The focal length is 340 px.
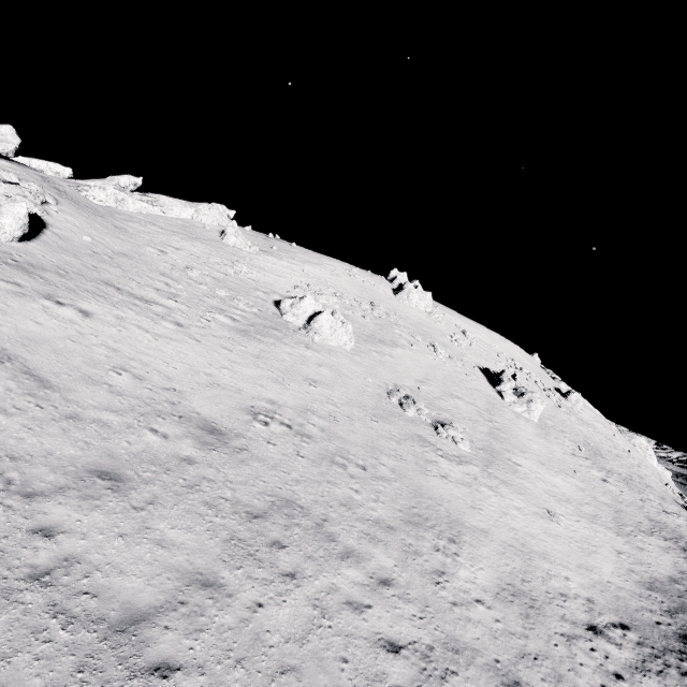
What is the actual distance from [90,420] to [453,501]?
16.3 m

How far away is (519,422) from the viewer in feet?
113

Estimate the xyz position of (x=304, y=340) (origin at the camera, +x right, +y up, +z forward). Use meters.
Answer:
(-3.08, 0.21, 27.00)

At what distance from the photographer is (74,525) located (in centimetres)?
843

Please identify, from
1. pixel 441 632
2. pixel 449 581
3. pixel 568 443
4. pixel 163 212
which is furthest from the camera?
pixel 163 212

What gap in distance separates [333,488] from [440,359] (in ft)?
92.6

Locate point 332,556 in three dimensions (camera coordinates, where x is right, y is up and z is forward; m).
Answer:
(-0.37, -6.94, 11.20)

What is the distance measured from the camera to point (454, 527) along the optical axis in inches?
622

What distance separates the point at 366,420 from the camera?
20797 mm

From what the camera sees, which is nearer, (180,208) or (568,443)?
(568,443)

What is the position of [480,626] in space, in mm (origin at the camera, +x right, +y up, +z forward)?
(4551, -9405, 11422)

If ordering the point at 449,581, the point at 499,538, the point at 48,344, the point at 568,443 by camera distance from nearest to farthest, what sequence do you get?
the point at 449,581
the point at 48,344
the point at 499,538
the point at 568,443

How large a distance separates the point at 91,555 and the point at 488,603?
1295 cm

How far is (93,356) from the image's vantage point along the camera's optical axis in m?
14.5

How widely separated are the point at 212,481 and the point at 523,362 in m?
66.1

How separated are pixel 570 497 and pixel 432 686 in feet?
71.5

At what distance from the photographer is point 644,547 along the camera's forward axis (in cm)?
2284

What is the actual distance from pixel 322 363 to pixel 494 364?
34171mm

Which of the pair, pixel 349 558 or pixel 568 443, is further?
pixel 568 443

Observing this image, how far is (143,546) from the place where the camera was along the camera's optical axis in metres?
8.74

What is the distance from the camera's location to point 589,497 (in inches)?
1053

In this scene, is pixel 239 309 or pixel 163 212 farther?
pixel 163 212

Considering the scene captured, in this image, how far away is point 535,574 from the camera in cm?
1552
